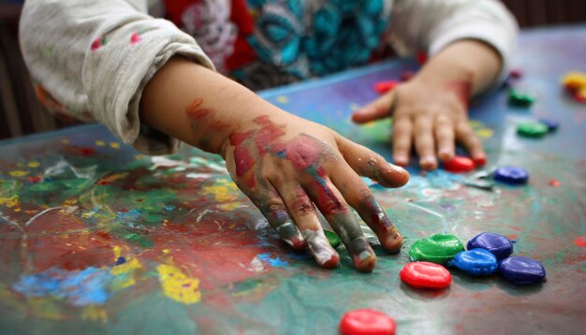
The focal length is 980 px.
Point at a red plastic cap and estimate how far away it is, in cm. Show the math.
Location: (425, 275)
Opposite edges: (399, 272), (451, 278)
Size in the image = √((451 − 399)² + (278 − 272)²) = 52 px
Real size ≈ 3.0 cm
Distance = focal length × real size / size in the image = 980 × 3.0 / 52 = 56.5 cm
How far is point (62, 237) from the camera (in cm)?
57.6
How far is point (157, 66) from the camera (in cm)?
66.3
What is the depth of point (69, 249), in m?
0.562
